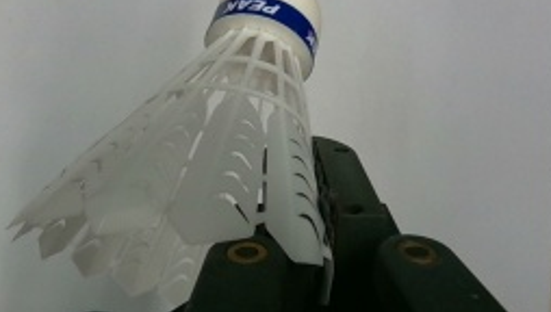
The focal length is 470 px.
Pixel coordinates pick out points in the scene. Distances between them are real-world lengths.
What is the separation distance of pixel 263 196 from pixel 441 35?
226 mm

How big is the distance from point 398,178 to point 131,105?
0.16 m

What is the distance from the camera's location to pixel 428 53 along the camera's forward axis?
278 mm

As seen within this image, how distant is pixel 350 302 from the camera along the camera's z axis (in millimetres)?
81

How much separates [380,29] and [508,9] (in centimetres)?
7.8

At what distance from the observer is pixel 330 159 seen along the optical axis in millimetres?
112

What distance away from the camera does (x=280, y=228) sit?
0.09 metres

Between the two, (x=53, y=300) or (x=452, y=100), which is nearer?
(x=53, y=300)

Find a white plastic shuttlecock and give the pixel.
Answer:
(200, 196)

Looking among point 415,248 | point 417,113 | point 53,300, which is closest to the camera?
point 415,248

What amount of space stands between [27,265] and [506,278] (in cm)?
26.5

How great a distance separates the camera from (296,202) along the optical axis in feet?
0.29

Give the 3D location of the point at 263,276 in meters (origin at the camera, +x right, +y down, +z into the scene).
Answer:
(-0.002, 0.018, 0.069)

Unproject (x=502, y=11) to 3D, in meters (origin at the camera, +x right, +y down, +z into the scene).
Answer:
(0.134, -0.085, 0.283)

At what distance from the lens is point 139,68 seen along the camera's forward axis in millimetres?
265

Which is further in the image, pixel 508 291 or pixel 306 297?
pixel 508 291

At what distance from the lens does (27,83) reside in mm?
259

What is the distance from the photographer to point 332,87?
272 millimetres
